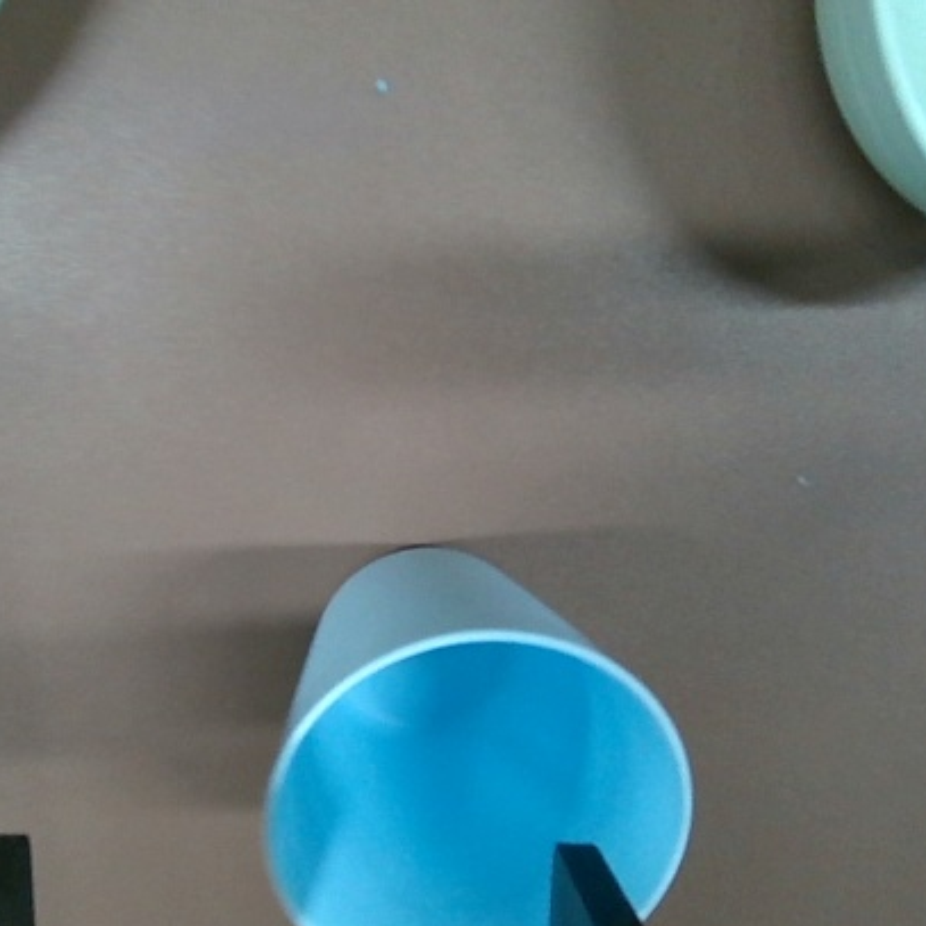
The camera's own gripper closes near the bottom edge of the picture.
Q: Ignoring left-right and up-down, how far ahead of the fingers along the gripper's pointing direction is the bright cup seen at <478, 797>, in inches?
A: 2.1 inches or so.
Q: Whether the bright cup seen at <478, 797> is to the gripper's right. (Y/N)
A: Y.
